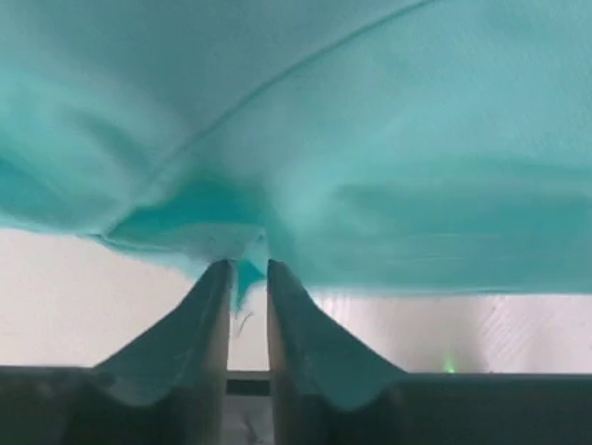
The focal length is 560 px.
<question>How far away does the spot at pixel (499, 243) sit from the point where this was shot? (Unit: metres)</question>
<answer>Looks like 0.20 m.</answer>
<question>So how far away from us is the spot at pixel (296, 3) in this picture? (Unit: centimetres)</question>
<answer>About 12 cm.</answer>
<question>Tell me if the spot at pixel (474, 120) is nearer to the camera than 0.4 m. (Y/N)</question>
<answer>Y.</answer>
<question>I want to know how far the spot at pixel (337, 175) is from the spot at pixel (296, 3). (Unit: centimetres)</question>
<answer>6 cm or so.</answer>
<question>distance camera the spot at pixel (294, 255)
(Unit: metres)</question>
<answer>I'd estimate 0.20 m.</answer>
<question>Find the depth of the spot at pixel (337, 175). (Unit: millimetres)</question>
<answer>Maybe 172 mm.</answer>
